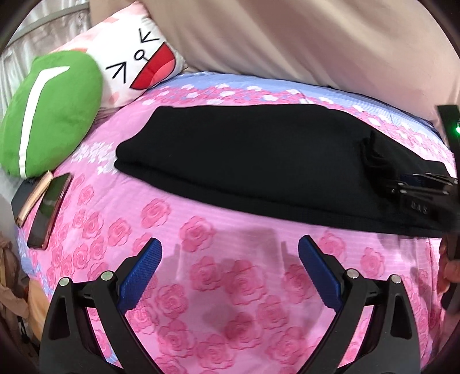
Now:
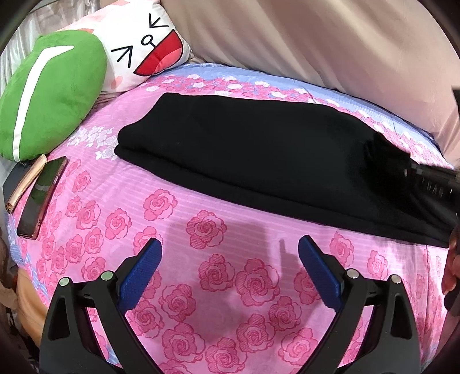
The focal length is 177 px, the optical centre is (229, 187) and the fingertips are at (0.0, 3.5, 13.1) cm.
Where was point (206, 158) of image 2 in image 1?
[196, 167]
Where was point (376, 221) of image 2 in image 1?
[371, 217]
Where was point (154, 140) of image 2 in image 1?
[148, 153]
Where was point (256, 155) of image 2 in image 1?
[245, 161]
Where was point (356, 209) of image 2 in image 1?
[349, 206]
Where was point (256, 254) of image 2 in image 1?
[244, 255]
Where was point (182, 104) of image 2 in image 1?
[175, 117]
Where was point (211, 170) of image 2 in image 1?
[201, 178]
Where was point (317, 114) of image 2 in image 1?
[309, 114]
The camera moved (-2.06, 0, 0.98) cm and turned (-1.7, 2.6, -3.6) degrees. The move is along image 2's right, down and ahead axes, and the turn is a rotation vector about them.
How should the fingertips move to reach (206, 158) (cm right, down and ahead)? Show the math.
In image 1: (196, 167)
Lens distortion: small
With the camera's turn undone = (196, 167) rotated by (1.7, -2.6, 3.6) degrees = (189, 159)
Parallax in x = 189 - 206 = -17 px
Pixels from centre = 189 - 229 = -40 px
Depth = (focal length * move right - pixels from centre * move ahead) / parallax = (177 * (-2.06) - (-40) * 0.98) / (-17) = (-364.62 - (-39.2)) / (-17) = -325.42 / (-17) = 19.1 cm
Right of the camera = (x - centre x) * depth / focal length = (206 - 229) * 19.1 / 177 = -2.5 cm
Down from the camera = (y - centre y) * depth / focal length = (158 - 187) * 19.1 / 177 = -3.1 cm
Offset = (right, down, depth) - fingertips = (-2.5, -3.1, 19.1) - (0.0, 3.5, 13.1) = (-2.5, -6.6, 6.0) cm
Is that point where the fingertips would close? no
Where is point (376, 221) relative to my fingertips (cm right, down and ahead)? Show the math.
In image 1: (371, 217)
Lens distortion: too large to triangulate
Depth: about 15.3 cm
Right of the camera: about 17.5 cm
Down from the camera: about 4.1 cm
Offset = (right, down, depth) - fingertips = (17.5, 4.1, 15.3) - (0.0, 3.5, 13.1) = (17.5, 0.6, 2.2) cm
Is that point where the fingertips would close? no
